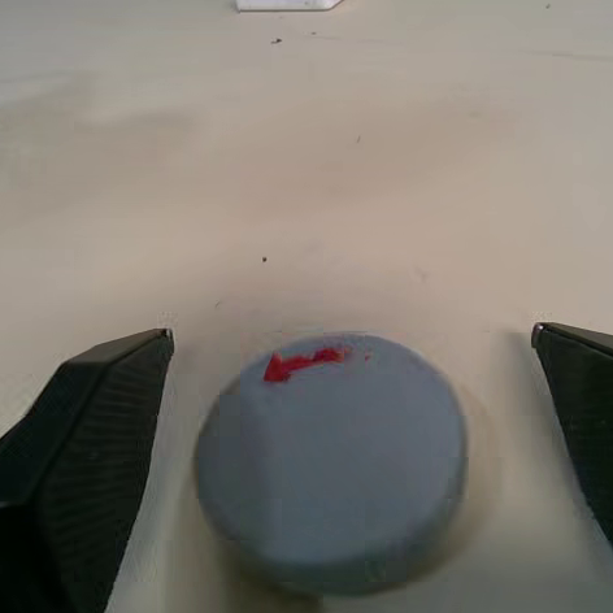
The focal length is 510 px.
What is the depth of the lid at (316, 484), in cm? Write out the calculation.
Real size ≈ 4.2 cm
Edge pixels: (251, 557), (426, 362)
Apparent size = √((426 − 251)² + (557 − 362)²) = 262 px
Depth = focal length × real size ÷ apparent size = 510 × 4.2 ÷ 262 = 8.2 cm
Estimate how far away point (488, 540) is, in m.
0.08
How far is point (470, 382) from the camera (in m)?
0.10
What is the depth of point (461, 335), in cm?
11.5
